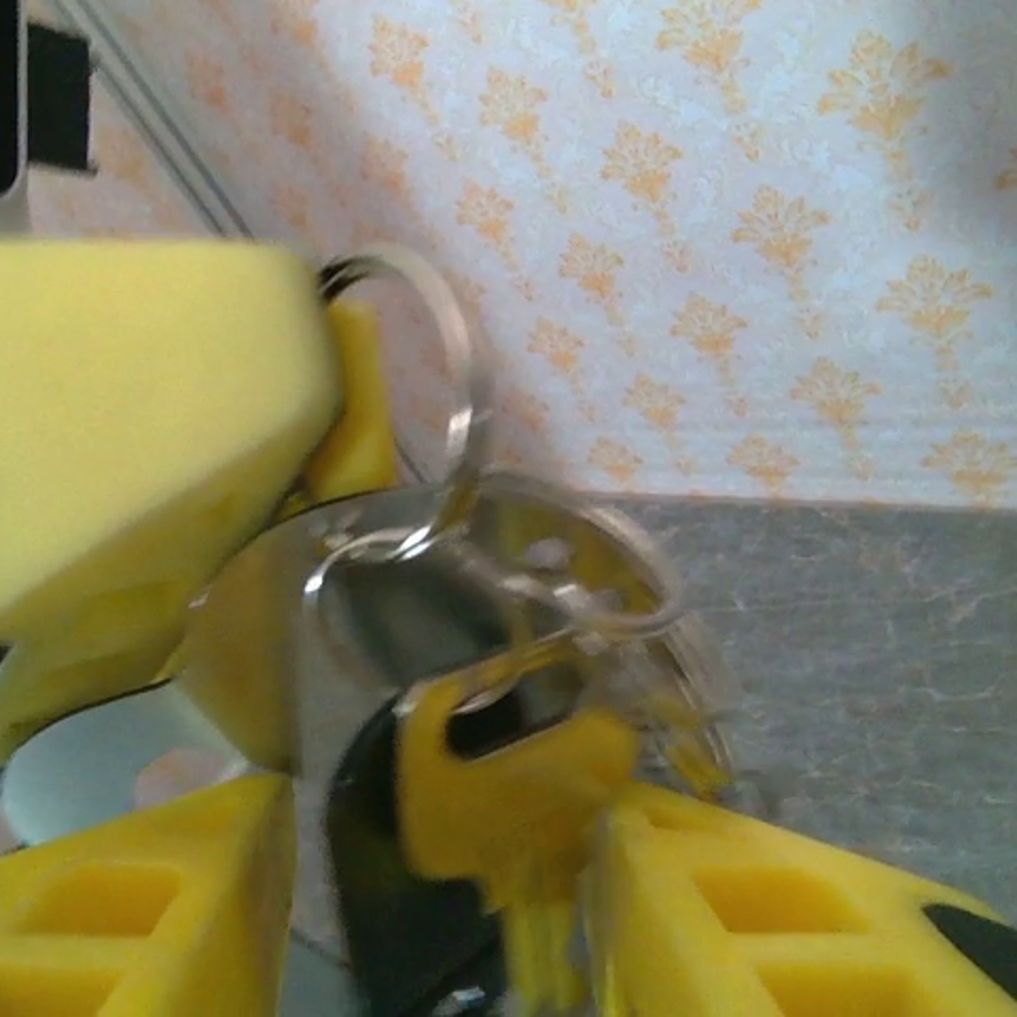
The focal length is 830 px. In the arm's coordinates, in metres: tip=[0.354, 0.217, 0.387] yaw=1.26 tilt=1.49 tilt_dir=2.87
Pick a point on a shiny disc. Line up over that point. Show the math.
Shiny disc: pixel (248, 638)
Where the gripper would land: (439, 813)
Gap right in the image ~ 0.001 m
Gap up in the image ~ -0.005 m (measured parallel to the ground, though from here the point appears above the landing spot)
Image right, in the arm's axes = (cos(yaw), sin(yaw)) = (cos(1.26), sin(1.26)) = (0.306, 0.952)
Image up, in the arm's axes = (-sin(yaw), cos(yaw)) = (-0.952, 0.306)
Move = gap right * image right + gap up * image up = 0.001 * (0.306, 0.952) + (-0.005) * (-0.952, 0.306) = (0.005, -0.001) m
New position = tip + move = (0.354, 0.217) + (0.005, -0.001) = (0.359, 0.216) m
Distance to move = sqrt(0.005**2 + (-0.001)**2) = 0.005 m
Lined up already (within 0.02 m)? 0.005 < 0.02, so yes
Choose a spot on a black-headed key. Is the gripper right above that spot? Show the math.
Black-headed key: pixel (376, 850)
Where the gripper would land: (439, 813)
Gap right in the image ~ 0.001 m
Gap up in the image ~ -0.014 m
Image right, in the arm's axes = (cos(yaw), sin(yaw)) = (cos(1.26), sin(1.26)) = (0.306, 0.952)
Image up, in the arm's axes = (-sin(yaw), cos(yaw)) = (-0.952, 0.306)
Move = gap right * image right + gap up * image up = 0.001 * (0.306, 0.952) + (-0.014) * (-0.952, 0.306) = (0.014, -0.003) m
New position = tip + move = (0.354, 0.217) + (0.014, -0.003) = (0.368, 0.214) m
Distance to move = sqrt(0.014**2 + (-0.003)**2) = 0.014 m
Lined up (within 0.02 m)? 0.014 < 0.02, so yes
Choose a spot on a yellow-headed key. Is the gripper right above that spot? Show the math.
Yellow-headed key: pixel (524, 774)
Where the gripper would land: (439, 813)
Gap right in the image ~ 0.016 m
Gap up in the image ~ -0.010 m (measured parallel to the ground, though from here the point appears above the landing spot)
Image right, in the arm's axes = (cos(yaw), sin(yaw)) = (cos(1.26), sin(1.26)) = (0.306, 0.952)
Image up, in the arm's axes = (-sin(yaw), cos(yaw)) = (-0.952, 0.306)
Move = gap right * image right + gap up * image up = 0.016 * (0.306, 0.952) + (-0.010) * (-0.952, 0.306) = (0.014, 0.012) m
New position = tip + move = (0.354, 0.217) + (0.014, 0.012) = (0.368, 0.229) m
Distance to move = sqrt(0.014**2 + 0.012**2) = 0.018 m
Lined up (within 0.02 m)? 0.018 < 0.02, so yes
